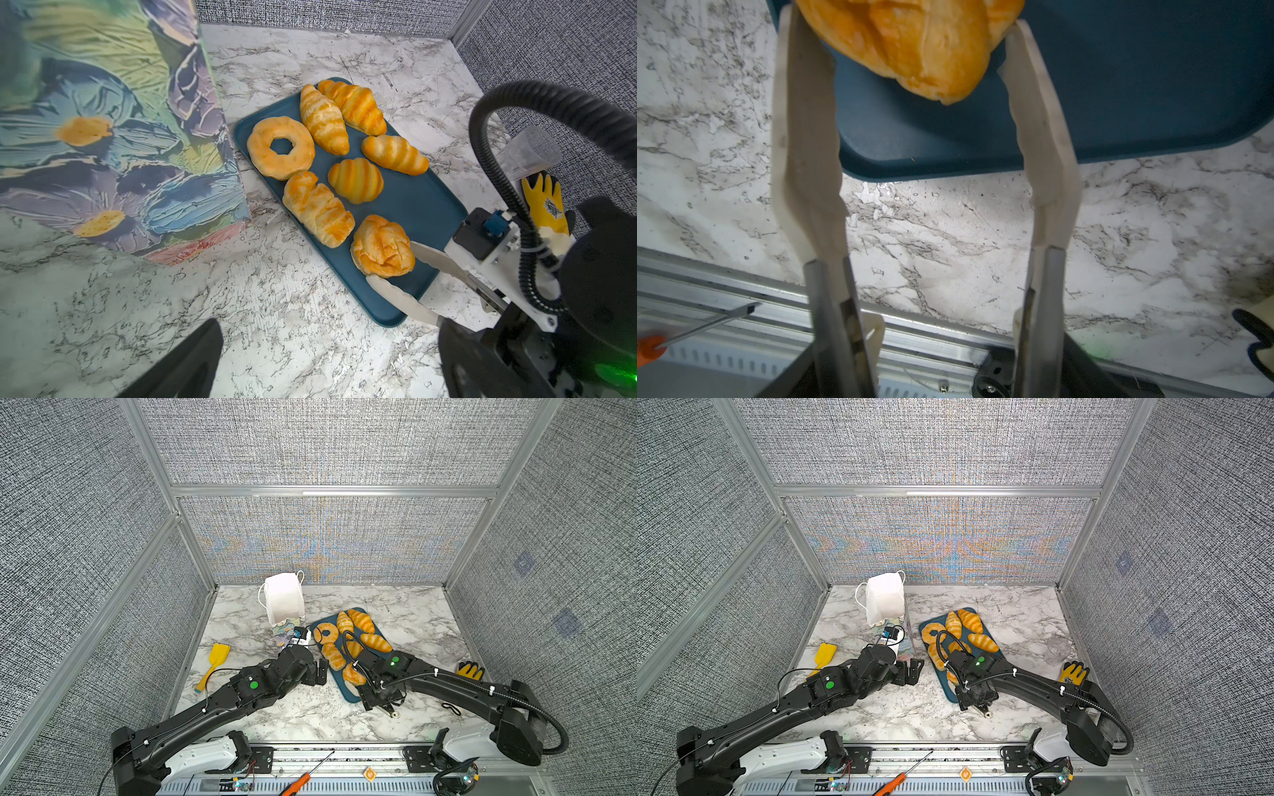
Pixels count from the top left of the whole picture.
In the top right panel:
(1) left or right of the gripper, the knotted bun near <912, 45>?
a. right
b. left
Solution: b. left
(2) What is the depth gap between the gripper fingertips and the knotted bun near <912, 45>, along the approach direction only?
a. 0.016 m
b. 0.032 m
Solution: b. 0.032 m
